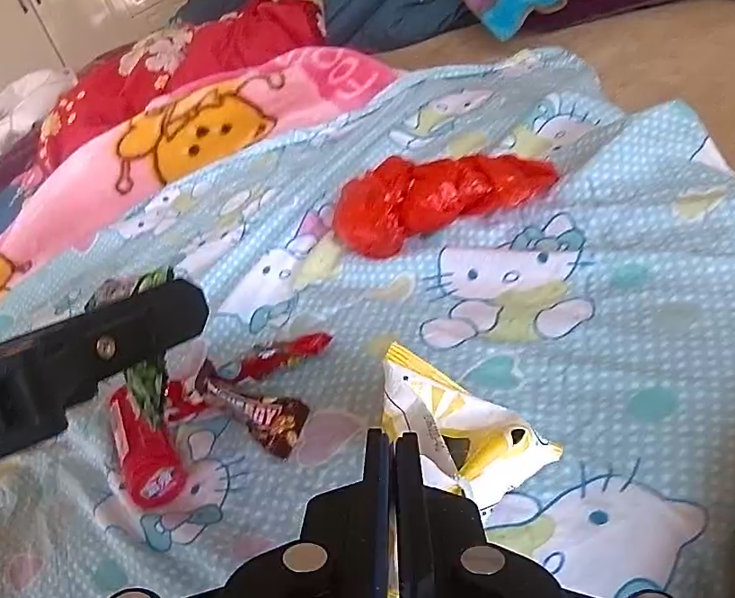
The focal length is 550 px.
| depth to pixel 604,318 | 10.3in |
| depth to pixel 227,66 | 30.7in |
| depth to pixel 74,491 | 11.9in |
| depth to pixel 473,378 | 10.4in |
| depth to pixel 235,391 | 12.6in |
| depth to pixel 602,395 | 9.1in |
